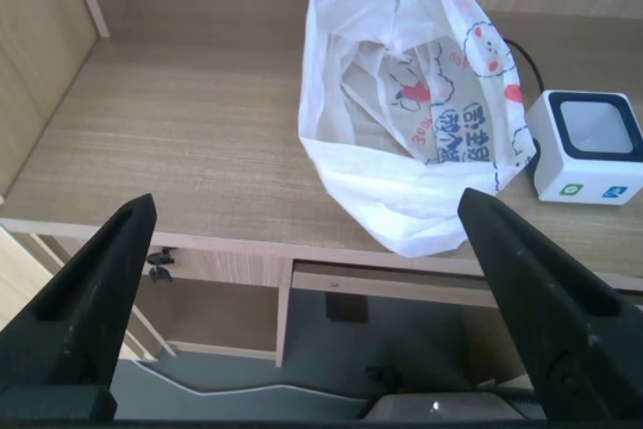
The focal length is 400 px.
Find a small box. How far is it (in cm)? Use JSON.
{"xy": [591, 167], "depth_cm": 39.6}
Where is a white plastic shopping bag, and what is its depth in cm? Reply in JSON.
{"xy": [413, 131], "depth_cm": 49.1}
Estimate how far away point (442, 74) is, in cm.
52.2
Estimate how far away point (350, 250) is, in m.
0.401
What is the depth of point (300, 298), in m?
1.129
